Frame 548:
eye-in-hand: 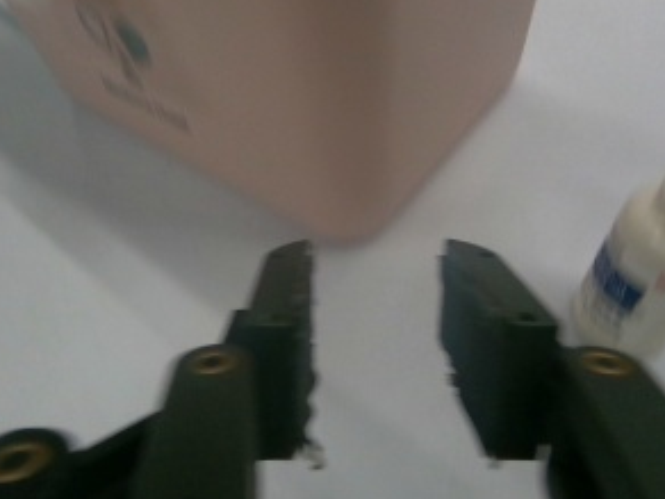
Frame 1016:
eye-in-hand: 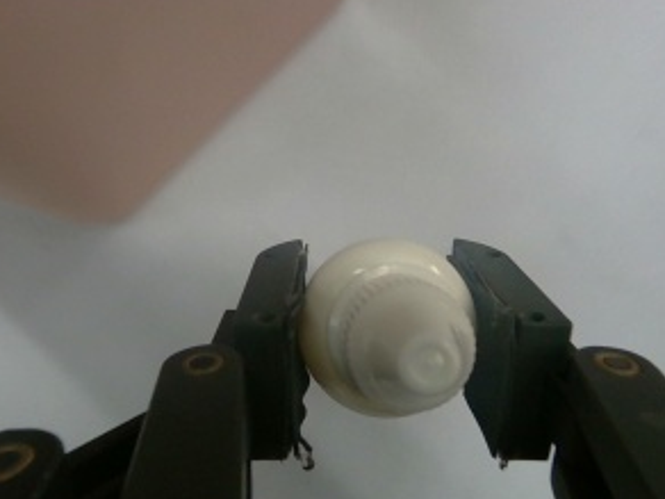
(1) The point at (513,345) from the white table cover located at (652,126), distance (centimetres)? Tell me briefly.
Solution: Around 16.6 cm, point to point.
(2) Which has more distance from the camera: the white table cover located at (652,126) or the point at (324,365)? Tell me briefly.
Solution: The white table cover located at (652,126) is further.
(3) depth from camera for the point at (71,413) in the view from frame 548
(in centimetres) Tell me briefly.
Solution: About 16.6 cm.
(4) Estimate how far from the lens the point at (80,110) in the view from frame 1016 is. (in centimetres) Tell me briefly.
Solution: It's about 11.8 cm away.
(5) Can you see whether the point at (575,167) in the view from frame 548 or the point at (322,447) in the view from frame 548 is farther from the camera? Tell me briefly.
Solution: Farther: the point at (575,167) in the view from frame 548
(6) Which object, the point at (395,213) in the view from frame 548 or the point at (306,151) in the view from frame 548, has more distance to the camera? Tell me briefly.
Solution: The point at (395,213) in the view from frame 548 is further away.
